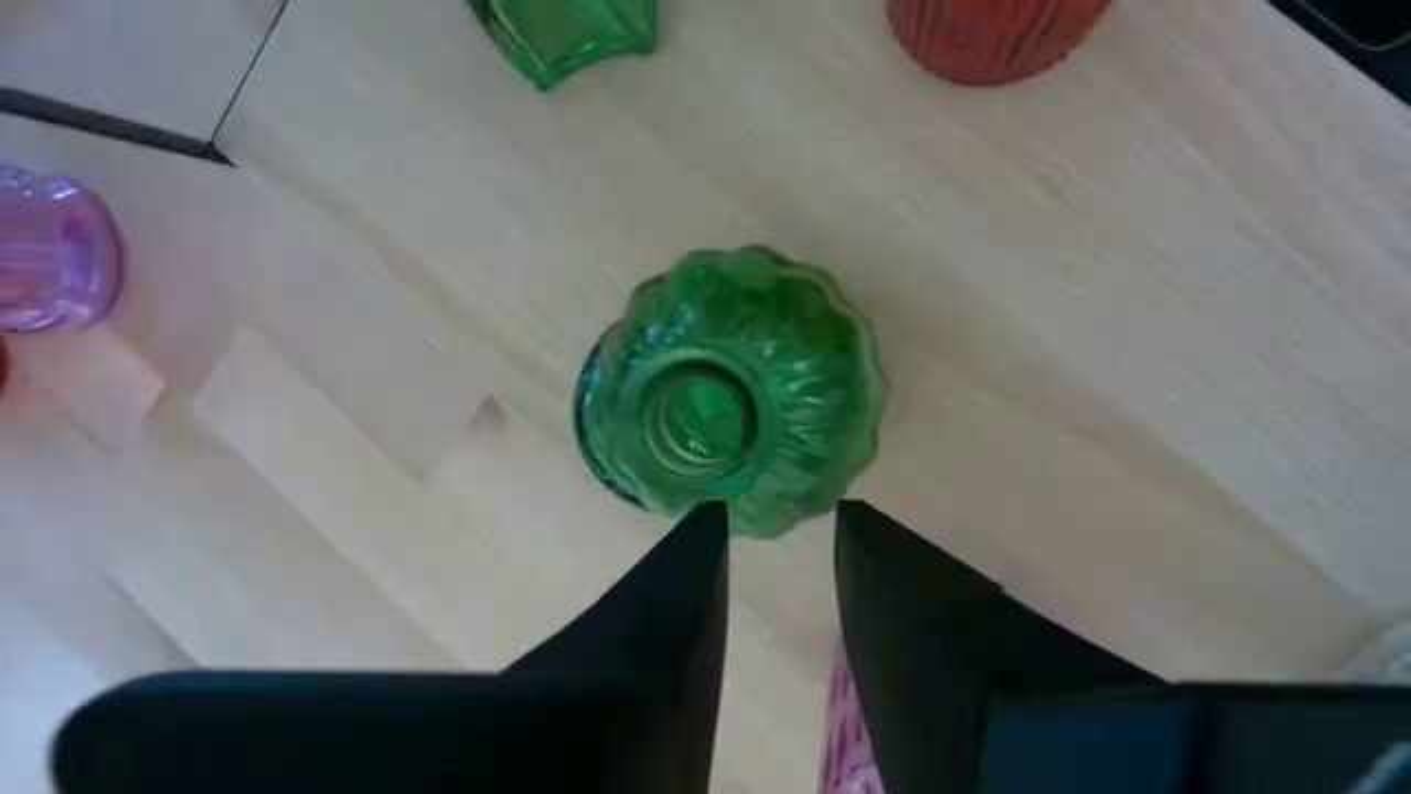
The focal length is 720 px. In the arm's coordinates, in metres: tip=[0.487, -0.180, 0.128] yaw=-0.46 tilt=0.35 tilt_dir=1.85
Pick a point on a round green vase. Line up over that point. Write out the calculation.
Round green vase: at (733, 424)
Spot straight below the gripper: (800, 491)
Error right in the image ~ -0.012 m
Error up in the image ~ 0.013 m
Image right, in the arm's axes = (cos(yaw), sin(yaw)) = (cos(-0.46), sin(-0.46)) = (0.896, -0.444)
Image up, in the arm's axes = (-sin(yaw), cos(yaw)) = (0.444, 0.896)
Move = error right * image right + error up * image up = -0.012 * (0.896, -0.444) + 0.013 * (0.444, 0.896) = (-0.005, 0.017) m
New position = tip + move = (0.487, -0.180) + (-0.005, 0.017) = (0.482, -0.163) m
Distance to move = sqrt((-0.005)**2 + 0.017**2) = 0.018 m
Lined up before the move (within 0.02 m)? 0.018 < 0.02, so yes
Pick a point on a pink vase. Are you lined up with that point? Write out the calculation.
Pink vase: at (45, 250)
Spot straight below the gripper: (800, 491)
Error right in the image ~ -0.295 m
Error up in the image ~ 0.065 m
Image right, in the arm's axes = (cos(yaw), sin(yaw)) = (cos(-0.46), sin(-0.46)) = (0.896, -0.444)
Image up, in the arm's axes = (-sin(yaw), cos(yaw)) = (0.444, 0.896)
Move = error right * image right + error up * image up = -0.295 * (0.896, -0.444) + 0.065 * (0.444, 0.896) = (-0.235, 0.189) m
New position = tip + move = (0.487, -0.180) + (-0.235, 0.189) = (0.252, 0.009) m
Distance to move = sqrt((-0.235)**2 + 0.189**2) = 0.302 m
Lined up (within 0.02 m)? 0.302 >= 0.02, so no
